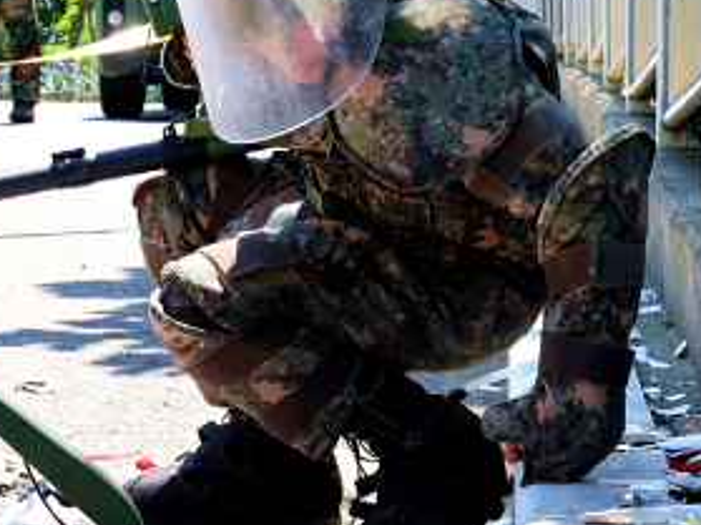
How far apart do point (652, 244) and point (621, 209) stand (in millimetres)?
2684

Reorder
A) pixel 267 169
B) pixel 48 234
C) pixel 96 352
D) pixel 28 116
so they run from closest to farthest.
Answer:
pixel 267 169 < pixel 96 352 < pixel 48 234 < pixel 28 116

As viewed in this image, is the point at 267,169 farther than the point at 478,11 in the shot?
Yes

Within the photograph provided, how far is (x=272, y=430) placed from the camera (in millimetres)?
3208

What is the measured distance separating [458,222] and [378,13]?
0.47 meters

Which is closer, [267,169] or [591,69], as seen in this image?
[267,169]

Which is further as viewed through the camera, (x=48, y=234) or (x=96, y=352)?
(x=48, y=234)

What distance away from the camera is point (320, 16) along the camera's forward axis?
3.04m

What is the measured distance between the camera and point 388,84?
10.1 feet

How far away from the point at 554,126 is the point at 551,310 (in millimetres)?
320

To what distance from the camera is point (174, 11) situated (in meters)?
3.34

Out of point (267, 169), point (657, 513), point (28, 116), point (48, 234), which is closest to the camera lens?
point (657, 513)

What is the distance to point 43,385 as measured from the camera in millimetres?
4699

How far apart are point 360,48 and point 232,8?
234mm

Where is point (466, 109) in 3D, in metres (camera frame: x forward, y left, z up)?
(3.03, -0.19, 0.25)

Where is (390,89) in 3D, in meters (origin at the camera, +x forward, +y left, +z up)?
(3.06, -0.07, 0.29)

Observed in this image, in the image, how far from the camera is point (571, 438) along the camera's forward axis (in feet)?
10.3

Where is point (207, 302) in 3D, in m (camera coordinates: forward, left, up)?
(3.18, 0.25, -0.07)

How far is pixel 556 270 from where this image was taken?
3.12m

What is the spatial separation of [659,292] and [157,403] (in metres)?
1.63

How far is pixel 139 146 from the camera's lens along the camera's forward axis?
145 inches

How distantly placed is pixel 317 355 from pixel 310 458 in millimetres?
251

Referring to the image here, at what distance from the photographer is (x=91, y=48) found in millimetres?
5976
